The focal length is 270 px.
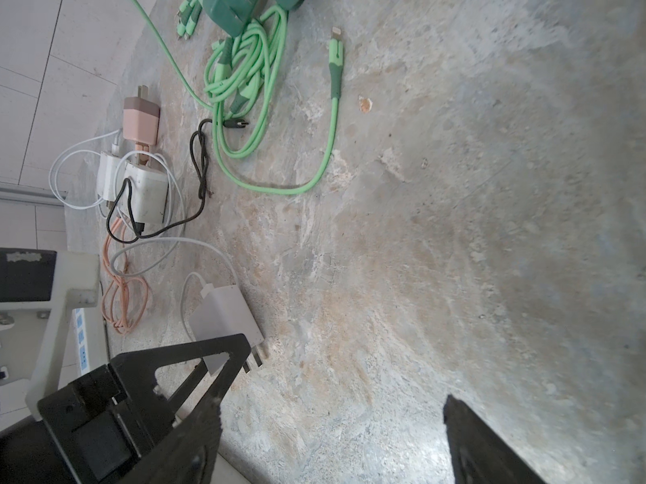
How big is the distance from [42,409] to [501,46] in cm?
26.1

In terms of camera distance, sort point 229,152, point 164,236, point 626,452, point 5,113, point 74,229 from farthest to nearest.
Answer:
point 74,229, point 5,113, point 164,236, point 229,152, point 626,452

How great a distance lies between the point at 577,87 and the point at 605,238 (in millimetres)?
58

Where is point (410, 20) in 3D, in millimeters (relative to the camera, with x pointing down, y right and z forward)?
(-114, 48, 157)

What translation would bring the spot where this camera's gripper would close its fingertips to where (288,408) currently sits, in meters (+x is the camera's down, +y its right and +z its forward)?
(0.062, -0.028, 0.110)

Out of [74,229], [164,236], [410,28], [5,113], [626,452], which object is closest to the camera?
[626,452]

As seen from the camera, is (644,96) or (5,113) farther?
(5,113)

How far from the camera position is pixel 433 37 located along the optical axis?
14.8 cm

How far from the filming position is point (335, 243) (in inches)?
7.11

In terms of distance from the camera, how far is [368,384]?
0.160m

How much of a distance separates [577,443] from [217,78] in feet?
1.029

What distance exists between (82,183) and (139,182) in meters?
0.398

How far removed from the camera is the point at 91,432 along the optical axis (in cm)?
12.7

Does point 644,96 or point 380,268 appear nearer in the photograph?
point 644,96

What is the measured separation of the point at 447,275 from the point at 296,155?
0.439ft

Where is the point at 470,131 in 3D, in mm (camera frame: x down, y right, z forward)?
(-50, 72, 134)

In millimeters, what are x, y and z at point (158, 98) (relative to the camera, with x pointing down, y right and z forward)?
(-166, -206, 358)

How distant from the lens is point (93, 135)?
580 millimetres

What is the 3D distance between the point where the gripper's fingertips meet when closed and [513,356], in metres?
0.089

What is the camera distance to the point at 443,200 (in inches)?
5.51

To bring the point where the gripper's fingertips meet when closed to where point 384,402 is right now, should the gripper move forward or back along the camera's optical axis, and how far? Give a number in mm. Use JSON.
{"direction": "forward", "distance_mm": 63}

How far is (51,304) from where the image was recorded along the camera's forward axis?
0.156 m

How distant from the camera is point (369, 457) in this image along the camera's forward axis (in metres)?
0.157

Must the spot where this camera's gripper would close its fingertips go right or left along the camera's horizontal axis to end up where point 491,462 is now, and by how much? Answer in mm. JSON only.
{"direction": "right", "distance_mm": 39}

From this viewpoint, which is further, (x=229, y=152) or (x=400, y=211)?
(x=229, y=152)

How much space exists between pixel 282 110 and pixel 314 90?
3.3 centimetres

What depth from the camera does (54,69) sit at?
1.488ft
